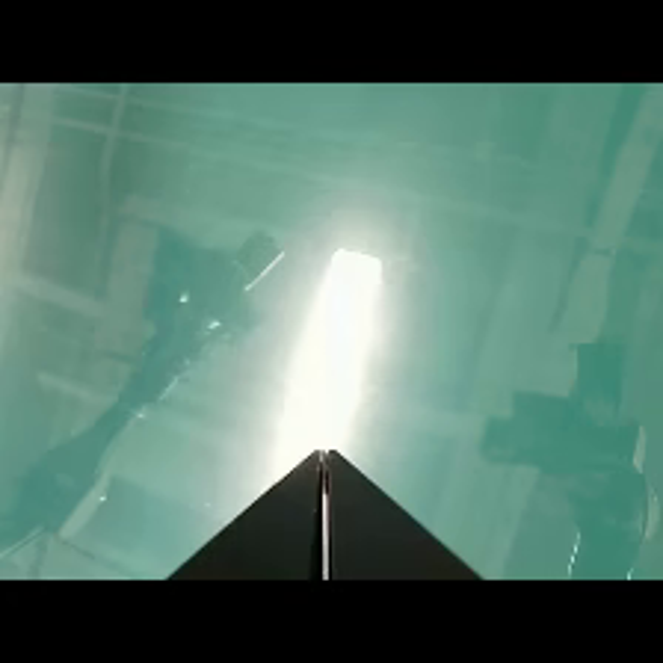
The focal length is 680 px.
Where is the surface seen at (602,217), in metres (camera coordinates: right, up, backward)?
(0.145, 0.069, -0.313)

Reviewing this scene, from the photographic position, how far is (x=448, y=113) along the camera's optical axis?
0.34 meters

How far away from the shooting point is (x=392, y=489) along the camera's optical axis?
1.182 feet

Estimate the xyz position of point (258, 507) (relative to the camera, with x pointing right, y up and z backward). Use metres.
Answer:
(-0.006, -0.027, -0.131)

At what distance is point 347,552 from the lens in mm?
119

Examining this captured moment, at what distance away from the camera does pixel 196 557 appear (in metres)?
0.11

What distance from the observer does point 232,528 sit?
122mm

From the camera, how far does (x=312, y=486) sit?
5.61 inches

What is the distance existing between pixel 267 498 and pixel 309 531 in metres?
0.01

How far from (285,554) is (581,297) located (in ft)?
0.84

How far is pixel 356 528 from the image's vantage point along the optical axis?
12.1 cm

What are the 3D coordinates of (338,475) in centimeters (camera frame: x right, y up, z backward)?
(1.1, -2.3, -14.8)

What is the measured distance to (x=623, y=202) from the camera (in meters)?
0.31

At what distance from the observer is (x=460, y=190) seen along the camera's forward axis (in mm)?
337
